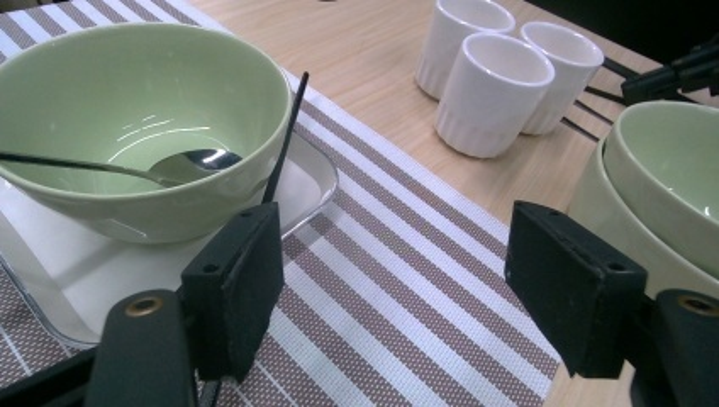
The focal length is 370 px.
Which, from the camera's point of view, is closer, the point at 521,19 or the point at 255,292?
the point at 255,292

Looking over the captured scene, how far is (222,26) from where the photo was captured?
33.2 cm

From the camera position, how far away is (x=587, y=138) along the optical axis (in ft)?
1.060

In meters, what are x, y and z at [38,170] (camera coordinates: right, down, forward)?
(-0.131, -0.013, 0.148)

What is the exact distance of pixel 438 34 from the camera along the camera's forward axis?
27.9 cm

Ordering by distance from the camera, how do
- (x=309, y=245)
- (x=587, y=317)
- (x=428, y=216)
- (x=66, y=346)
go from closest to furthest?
(x=587, y=317) < (x=66, y=346) < (x=309, y=245) < (x=428, y=216)

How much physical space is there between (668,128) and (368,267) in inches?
7.82

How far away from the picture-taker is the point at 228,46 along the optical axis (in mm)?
200

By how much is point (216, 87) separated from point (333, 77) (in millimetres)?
123

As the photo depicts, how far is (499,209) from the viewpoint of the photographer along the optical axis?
248mm

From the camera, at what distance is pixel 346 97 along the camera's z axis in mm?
297

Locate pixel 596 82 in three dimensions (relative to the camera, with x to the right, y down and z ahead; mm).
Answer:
(253, -130, 392)

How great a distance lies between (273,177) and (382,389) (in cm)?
11.8

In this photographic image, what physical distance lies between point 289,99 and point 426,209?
11.2 cm

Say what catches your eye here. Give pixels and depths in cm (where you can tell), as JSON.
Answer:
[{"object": "clear tray", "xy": [306, 182]}, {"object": "striped placemat", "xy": [407, 280], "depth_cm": 20.1}, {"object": "spoon", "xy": [182, 161], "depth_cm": 18.8}, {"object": "green bowl", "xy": [134, 83], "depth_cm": 20.0}]

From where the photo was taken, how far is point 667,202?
15.4 centimetres

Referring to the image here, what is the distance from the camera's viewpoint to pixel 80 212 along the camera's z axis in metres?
0.130

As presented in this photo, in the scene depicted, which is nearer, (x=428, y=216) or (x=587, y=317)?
(x=587, y=317)
